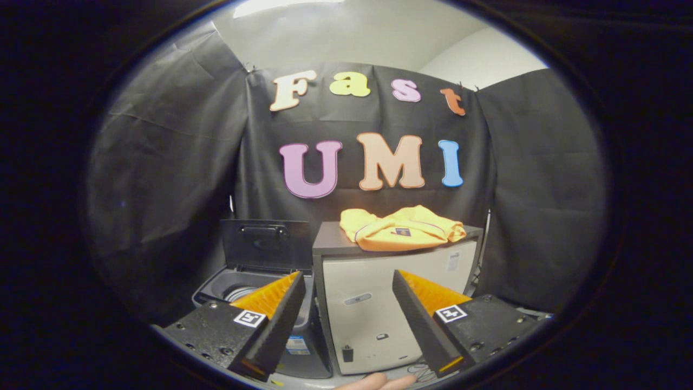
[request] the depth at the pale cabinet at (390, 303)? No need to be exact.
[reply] Roughly 0.31m.
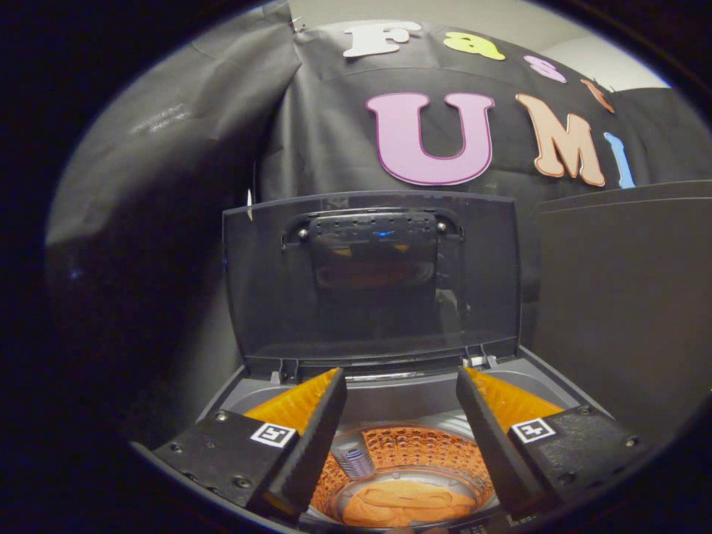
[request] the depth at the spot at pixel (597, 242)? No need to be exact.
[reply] Roughly 0.14m.
